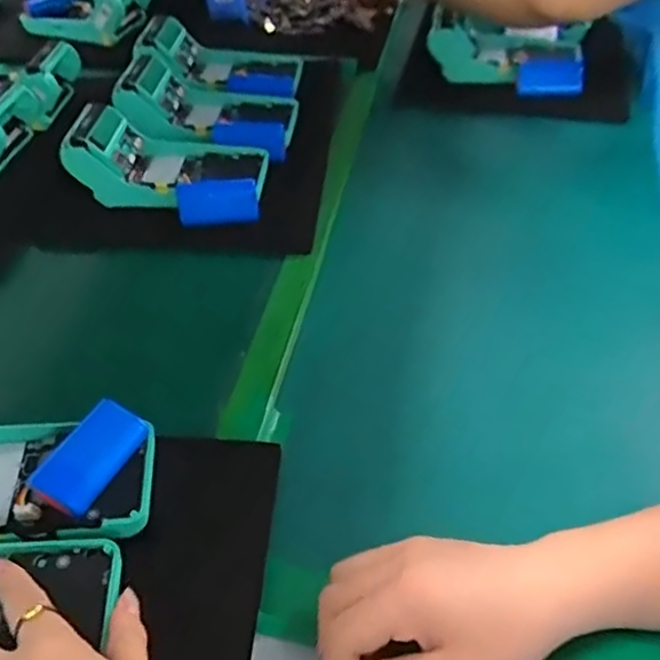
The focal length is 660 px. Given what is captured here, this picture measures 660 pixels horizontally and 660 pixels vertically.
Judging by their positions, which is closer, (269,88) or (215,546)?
(215,546)

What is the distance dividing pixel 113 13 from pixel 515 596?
2.618ft

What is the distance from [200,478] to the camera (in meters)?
0.398

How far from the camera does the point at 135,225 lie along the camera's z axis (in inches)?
23.07

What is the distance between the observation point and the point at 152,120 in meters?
0.641

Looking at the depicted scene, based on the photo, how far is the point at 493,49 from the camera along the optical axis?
0.818 metres

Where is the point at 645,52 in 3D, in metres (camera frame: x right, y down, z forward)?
(0.321, -0.282, 0.706)

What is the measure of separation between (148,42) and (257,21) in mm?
207

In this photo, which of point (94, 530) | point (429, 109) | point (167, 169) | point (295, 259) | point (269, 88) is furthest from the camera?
point (429, 109)

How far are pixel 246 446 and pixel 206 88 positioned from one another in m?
0.451

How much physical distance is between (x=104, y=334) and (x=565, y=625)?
0.417m

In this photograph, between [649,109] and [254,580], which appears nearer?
[254,580]

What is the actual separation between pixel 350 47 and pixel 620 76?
1.046 ft

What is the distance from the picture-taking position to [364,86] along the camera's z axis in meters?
0.788

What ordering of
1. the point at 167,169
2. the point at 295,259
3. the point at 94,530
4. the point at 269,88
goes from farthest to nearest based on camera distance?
the point at 269,88, the point at 167,169, the point at 295,259, the point at 94,530

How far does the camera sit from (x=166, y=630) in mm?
342

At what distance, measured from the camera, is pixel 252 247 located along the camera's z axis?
22.78 inches

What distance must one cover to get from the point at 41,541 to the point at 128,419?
0.269ft

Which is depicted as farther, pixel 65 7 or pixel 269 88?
pixel 65 7

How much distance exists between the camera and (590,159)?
0.713m

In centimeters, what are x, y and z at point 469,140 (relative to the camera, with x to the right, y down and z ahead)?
(15.4, -20.9, 75.3)

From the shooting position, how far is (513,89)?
0.767 meters

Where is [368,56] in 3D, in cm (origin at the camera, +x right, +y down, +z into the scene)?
(4.7, -33.3, 83.6)
